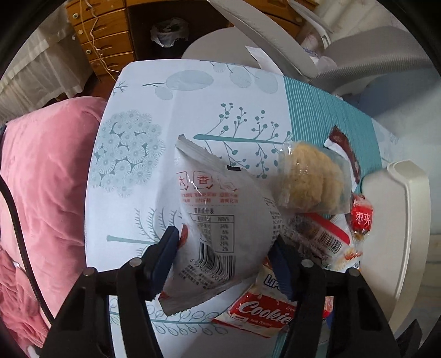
estimated depth of the spot at pixel [123, 119]: 14 cm.
depth of the spot at pixel [226, 159]: 15 cm.
camera-to-white puffed bag at [221, 220] distance: 9 cm.
the spot at pixel [261, 277] depth (from camera): 12 cm.
depth to the spot at pixel [208, 71]: 17 cm.
the spot at pixel [326, 133] camera range: 19 cm.
the spot at pixel [288, 178] depth estimate: 14 cm.
